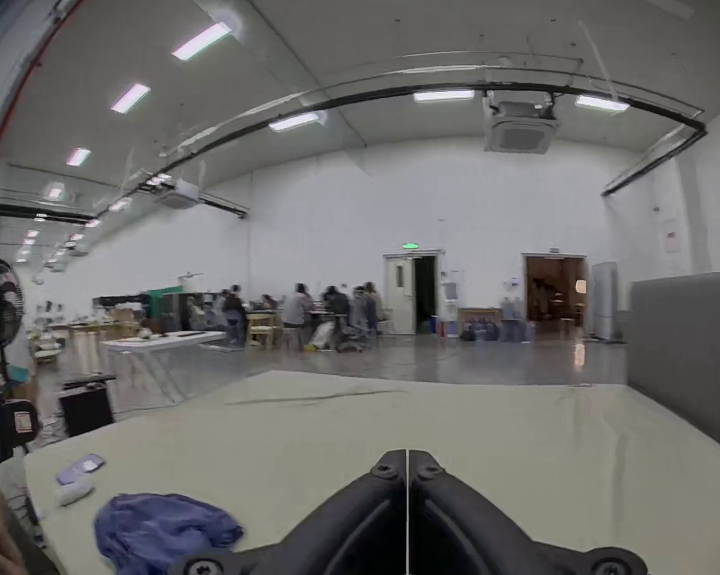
Q1. Please report the distance between the lens and pixel <534, 311>. Report lengths in m.
A1. I'd estimate 6.73 metres.

Q2. distance from camera to pixel <537, 266>, in m?
A2. About 6.51 metres.

Q3. From the camera, how far is pixel <585, 171>, in m?
A3. The camera is 5.74 metres from pixel <585, 171>.

Q4. Pixel <233, 532> to pixel <329, 257>, how far, in m?
A4. 7.78 metres

Q5. need distance pixel <534, 311> to pixel <537, 266>
Report lengths in m.
A5. Roughly 1.21 metres.

